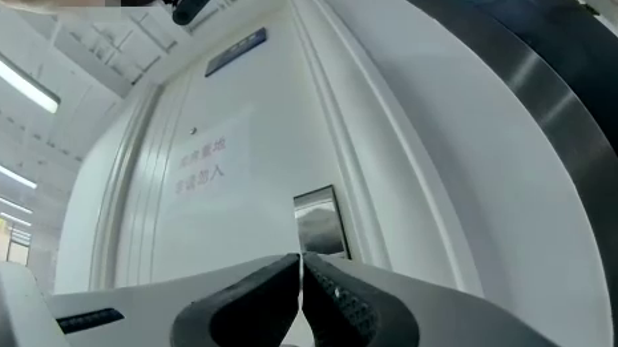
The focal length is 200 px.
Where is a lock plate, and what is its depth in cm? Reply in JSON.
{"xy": [320, 224], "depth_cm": 27.9}
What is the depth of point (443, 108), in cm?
23.8
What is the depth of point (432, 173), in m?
0.19
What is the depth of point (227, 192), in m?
0.40
